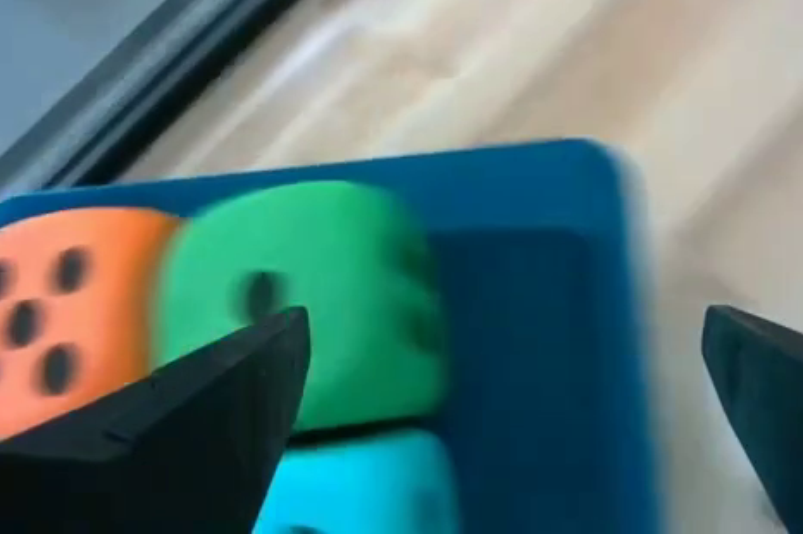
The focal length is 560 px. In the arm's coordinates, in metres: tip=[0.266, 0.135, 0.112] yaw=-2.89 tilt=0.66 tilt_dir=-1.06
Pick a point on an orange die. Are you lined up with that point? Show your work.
Orange die: at (38, 328)
Where the gripper would land if lowered straight down: (546, 360)
Offset right in the image ≈ -0.161 m
Offset up in the image ≈ 0.007 m
Image right, in the arm's axes = (cos(yaw), sin(yaw)) = (cos(-2.89), sin(-2.89)) = (-0.969, -0.249)
Image up, in the arm's axes = (-sin(yaw), cos(yaw)) = (0.249, -0.969)
Move = offset right × image right + offset up × image up = -0.161 × (-0.969, -0.249) + 0.007 × (0.249, -0.969) = (0.158, 0.033) m
Goal = tip + move = (0.266, 0.135) + (0.158, 0.033) = (0.424, 0.168) m
Length of the move = √(0.158² + 0.033²) = 0.161 m
Lined up (within 0.02 m)? 0.161 ≥ 0.02, so no
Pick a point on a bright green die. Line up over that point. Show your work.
Bright green die: at (314, 247)
Where the gripper would land if lowered straight down: (546, 360)
Offset right in the image ≈ -0.066 m
Offset up in the image ≈ 0.030 m
Image right, in the arm's axes = (cos(yaw), sin(yaw)) = (cos(-2.89), sin(-2.89)) = (-0.969, -0.249)
Image up, in the arm's axes = (-sin(yaw), cos(yaw)) = (0.249, -0.969)
Move = offset right × image right + offset up × image up = -0.066 × (-0.969, -0.249) + 0.030 × (0.249, -0.969) = (0.071, -0.013) m
Goal = tip + move = (0.266, 0.135) + (0.071, -0.013) = (0.337, 0.122) m
Length of the move = √(0.071² + (-0.013)²) = 0.072 m
Lined up before the move (within 0.02 m)? 0.072 ≥ 0.02, so no
